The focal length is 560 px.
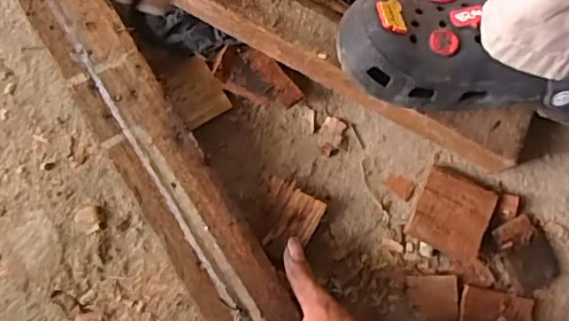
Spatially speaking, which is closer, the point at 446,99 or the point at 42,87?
the point at 446,99

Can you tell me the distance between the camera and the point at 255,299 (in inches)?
16.69

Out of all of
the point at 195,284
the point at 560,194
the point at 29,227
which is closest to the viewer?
the point at 195,284

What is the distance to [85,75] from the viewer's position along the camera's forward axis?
43.2cm

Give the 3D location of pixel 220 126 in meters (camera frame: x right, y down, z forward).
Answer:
(-0.056, -0.030, 0.488)

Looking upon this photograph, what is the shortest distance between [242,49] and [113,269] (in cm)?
21.7

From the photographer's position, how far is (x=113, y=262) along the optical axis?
46.6 centimetres

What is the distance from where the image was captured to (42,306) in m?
0.454

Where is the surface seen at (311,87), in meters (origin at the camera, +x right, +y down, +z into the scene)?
(0.023, -0.065, 0.496)

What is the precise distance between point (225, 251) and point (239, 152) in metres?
0.101

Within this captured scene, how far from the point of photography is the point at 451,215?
0.480 m

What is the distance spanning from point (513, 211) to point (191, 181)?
27.4 centimetres

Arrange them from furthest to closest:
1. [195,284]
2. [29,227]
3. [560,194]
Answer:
[560,194], [29,227], [195,284]

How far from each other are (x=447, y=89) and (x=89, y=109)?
27.2 centimetres

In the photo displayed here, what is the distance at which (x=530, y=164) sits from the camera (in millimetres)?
509

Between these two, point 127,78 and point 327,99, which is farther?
point 327,99

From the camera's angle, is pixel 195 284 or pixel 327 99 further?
pixel 327 99

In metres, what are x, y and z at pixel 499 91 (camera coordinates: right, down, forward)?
(0.157, -0.051, 0.422)

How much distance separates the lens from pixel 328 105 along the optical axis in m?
0.497

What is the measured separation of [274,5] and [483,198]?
237 millimetres

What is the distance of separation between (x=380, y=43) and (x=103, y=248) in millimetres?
279

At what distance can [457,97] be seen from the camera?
42.6cm

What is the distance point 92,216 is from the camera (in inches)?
18.33
